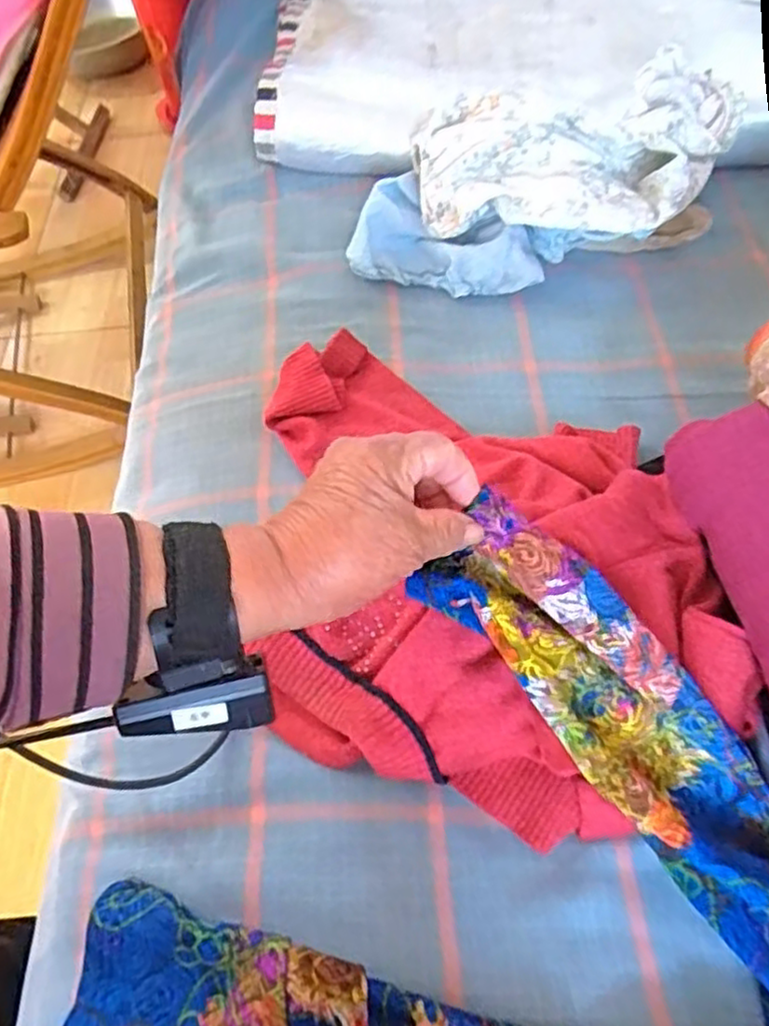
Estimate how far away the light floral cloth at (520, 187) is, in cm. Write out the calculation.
Edge pixels: (354, 227), (735, 135)
Physical span ~ 32.4 cm
Apparent span = sqrt((735 - 354)**2 + (227 - 135)**2) = 392 px
Focal length ~ 710 px
Depth = focal length * physical span / apparent span = 710 * 32.4 / 392 = 58.7 cm
